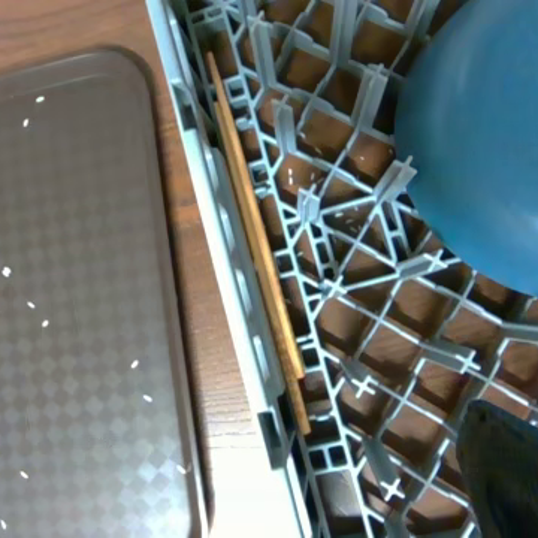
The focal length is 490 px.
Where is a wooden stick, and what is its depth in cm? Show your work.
Location: (292, 360)
Edges: (208, 53), (309, 429)
Size in pixels = √((309 - 208)² + (429 - 53)²) = 389 px
Real size ≈ 27.7 cm
Depth = focal length × real size / size in pixels = 490 × 27.7 / 389 = 34.9 cm
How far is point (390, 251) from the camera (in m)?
0.324
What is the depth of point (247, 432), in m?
0.349
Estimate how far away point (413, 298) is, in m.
0.332
